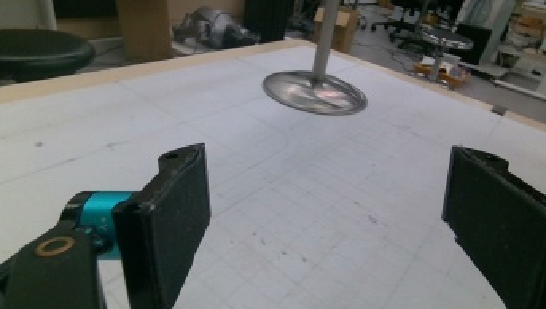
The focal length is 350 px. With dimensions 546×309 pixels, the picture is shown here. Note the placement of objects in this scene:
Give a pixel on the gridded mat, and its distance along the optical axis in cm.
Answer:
[290, 198], 28.4 cm

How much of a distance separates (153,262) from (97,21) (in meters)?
2.742

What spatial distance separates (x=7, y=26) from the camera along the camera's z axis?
1.665m

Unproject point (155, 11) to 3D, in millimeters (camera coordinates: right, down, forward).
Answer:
(-715, -870, 2133)

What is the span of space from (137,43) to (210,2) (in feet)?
3.660

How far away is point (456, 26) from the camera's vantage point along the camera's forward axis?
10.082 ft

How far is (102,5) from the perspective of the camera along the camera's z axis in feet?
7.705

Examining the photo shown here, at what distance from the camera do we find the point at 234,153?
0.328 metres

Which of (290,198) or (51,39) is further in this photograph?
(51,39)

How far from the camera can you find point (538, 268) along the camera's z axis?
6.4 cm

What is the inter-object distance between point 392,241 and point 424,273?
0.032 m

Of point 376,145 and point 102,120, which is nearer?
point 102,120

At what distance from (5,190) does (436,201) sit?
341mm

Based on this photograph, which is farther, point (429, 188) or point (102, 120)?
point (102, 120)

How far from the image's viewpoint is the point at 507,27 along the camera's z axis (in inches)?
126.76

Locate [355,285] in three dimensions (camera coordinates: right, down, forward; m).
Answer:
(0.053, 0.083, 0.217)

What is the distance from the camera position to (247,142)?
348 mm

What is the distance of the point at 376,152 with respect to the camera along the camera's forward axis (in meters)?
0.366
